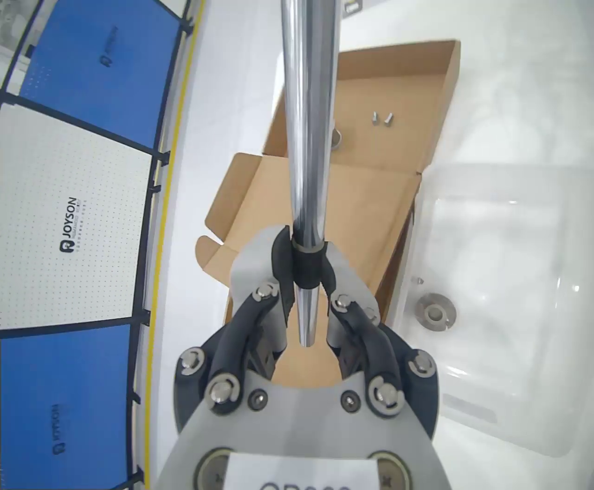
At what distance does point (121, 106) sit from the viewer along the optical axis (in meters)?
1.51

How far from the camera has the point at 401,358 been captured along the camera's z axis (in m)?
0.07

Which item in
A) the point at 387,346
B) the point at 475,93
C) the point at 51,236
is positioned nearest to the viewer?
the point at 387,346

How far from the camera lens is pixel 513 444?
27.7cm

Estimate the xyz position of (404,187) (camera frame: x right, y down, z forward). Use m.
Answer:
(0.156, -0.080, 0.298)

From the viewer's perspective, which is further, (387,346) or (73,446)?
(73,446)

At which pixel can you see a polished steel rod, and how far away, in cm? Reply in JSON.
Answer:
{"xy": [304, 139], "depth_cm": 8.0}

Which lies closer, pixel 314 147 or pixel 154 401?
pixel 314 147

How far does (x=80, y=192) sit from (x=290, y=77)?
1961 millimetres

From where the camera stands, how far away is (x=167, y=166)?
1818mm

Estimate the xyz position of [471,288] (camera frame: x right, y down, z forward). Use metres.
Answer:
(0.273, 0.063, 0.322)

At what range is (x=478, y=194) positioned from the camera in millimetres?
318

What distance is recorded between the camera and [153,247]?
1840 mm

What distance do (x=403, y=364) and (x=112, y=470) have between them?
280.1 centimetres

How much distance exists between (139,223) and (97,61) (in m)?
1.14

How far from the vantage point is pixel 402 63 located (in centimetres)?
35.6

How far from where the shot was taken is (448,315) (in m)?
0.32

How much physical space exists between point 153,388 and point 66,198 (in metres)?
1.57
